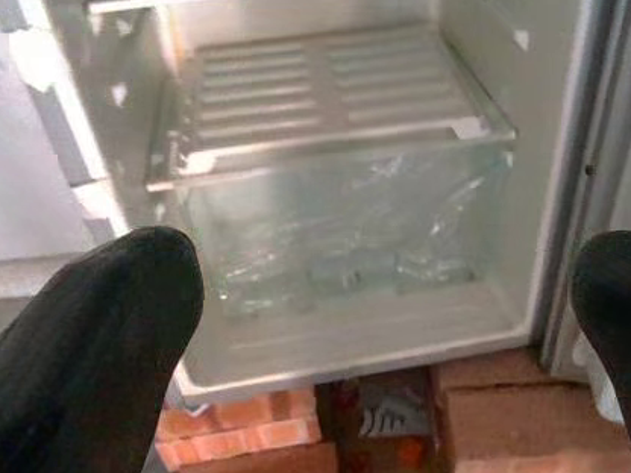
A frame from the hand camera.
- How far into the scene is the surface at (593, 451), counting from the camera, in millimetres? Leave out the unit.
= 640
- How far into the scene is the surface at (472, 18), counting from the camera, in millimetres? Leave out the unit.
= 668
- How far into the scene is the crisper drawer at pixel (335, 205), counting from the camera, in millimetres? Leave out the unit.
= 665
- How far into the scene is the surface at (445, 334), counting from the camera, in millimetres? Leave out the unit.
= 706
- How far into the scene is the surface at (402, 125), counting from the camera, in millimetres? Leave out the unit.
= 594
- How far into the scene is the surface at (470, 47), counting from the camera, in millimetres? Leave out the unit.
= 685
